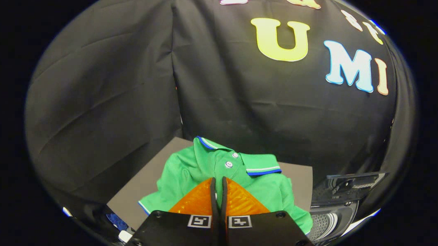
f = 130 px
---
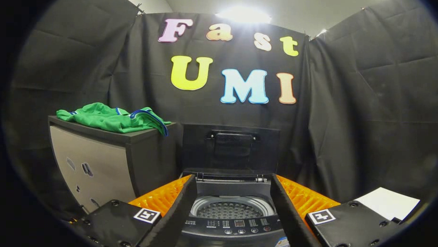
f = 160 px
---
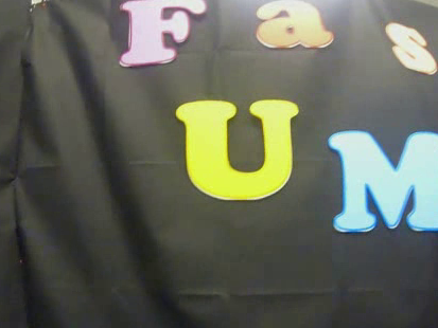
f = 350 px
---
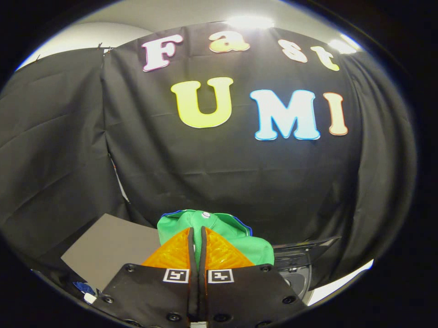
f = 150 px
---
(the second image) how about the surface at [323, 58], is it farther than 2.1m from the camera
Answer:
No
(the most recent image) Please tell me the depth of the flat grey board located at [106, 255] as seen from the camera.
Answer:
0.24m
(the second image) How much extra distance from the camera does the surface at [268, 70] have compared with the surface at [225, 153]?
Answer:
0.58m
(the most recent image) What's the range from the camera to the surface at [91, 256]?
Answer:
0.22m
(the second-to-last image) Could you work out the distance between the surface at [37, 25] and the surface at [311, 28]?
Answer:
0.86m
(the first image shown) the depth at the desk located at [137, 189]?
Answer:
0.24m
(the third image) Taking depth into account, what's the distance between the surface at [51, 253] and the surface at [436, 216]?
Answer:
1.08m
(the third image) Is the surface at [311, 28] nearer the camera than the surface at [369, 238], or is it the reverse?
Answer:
The surface at [369, 238]
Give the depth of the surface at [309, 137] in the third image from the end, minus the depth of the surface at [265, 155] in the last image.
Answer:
0.21m
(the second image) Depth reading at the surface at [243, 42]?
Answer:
1.12m
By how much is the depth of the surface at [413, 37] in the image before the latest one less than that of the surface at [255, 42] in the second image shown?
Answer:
0.18m
